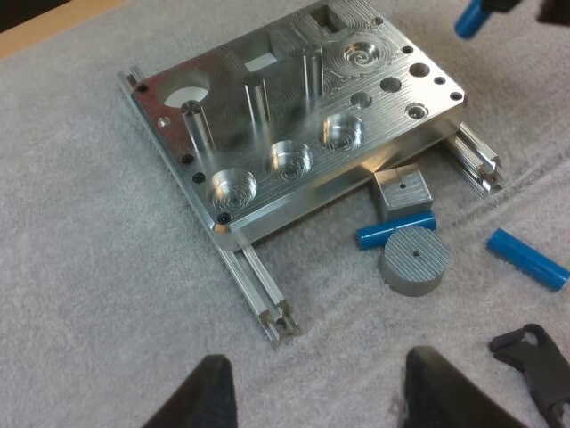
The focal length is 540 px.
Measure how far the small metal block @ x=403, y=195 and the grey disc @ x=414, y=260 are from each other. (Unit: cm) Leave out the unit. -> 6.0
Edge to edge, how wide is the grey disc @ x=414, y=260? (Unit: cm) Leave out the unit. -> 4.7
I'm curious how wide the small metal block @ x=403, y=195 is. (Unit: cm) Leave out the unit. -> 4.3
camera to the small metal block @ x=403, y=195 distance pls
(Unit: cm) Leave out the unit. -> 45.1
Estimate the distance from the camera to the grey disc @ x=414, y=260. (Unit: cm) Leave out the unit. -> 42.1
